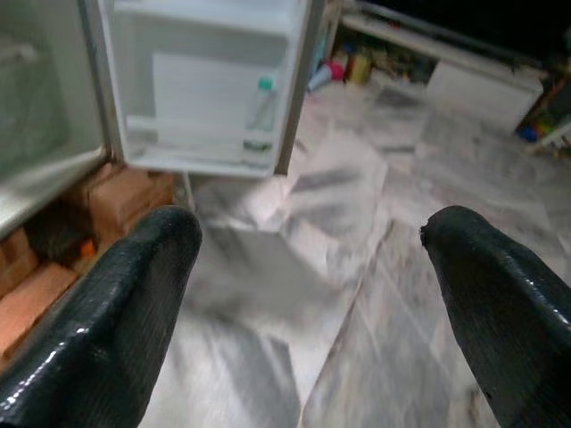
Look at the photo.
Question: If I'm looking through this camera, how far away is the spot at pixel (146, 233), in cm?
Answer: Its depth is about 7.8 cm.

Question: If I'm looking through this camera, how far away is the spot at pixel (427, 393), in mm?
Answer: It's roughly 898 mm from the lens.

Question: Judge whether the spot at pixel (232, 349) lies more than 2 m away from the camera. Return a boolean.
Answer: False

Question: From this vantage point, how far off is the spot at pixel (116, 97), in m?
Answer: Close to 0.712 m.

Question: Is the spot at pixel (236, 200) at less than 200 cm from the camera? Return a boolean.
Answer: True

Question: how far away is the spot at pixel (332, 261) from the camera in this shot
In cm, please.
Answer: Depth: 113.5 cm.

